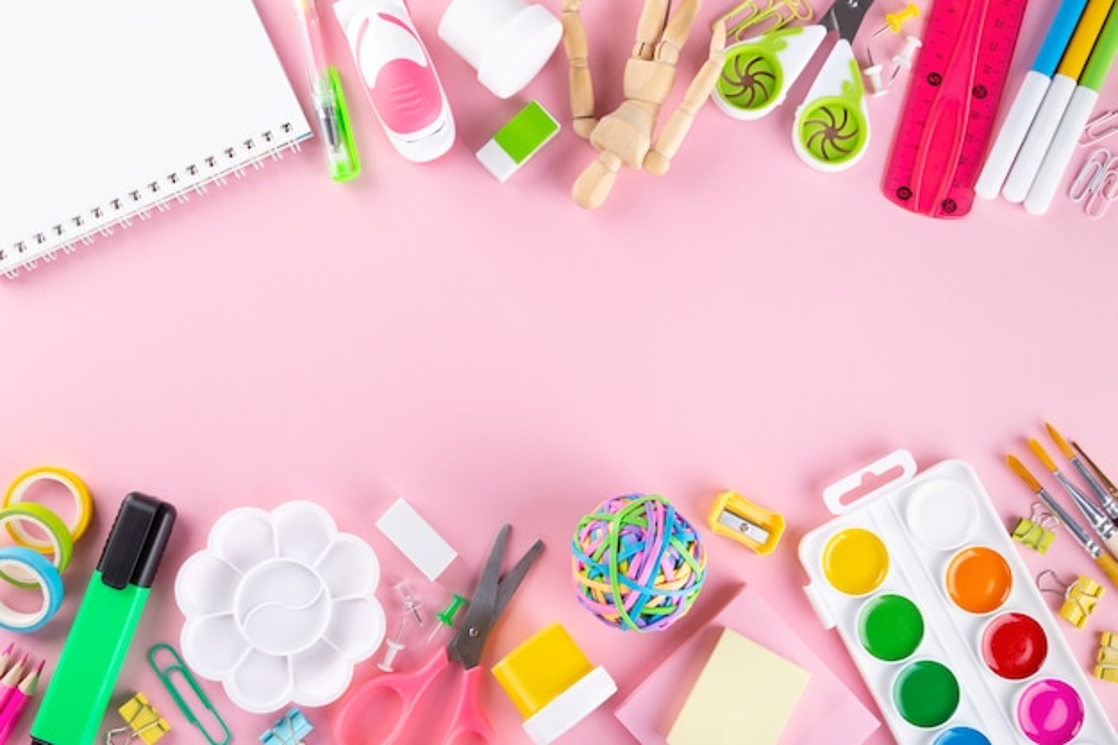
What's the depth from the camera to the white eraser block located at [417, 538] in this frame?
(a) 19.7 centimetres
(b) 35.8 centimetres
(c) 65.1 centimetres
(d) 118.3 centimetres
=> (c)
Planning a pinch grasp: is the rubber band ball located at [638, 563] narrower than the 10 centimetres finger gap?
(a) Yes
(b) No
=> (a)
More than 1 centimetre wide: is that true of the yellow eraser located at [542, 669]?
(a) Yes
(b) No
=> (a)
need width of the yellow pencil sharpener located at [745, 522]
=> 1.6 centimetres.
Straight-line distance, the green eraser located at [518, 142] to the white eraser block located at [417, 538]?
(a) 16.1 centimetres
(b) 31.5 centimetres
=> (a)
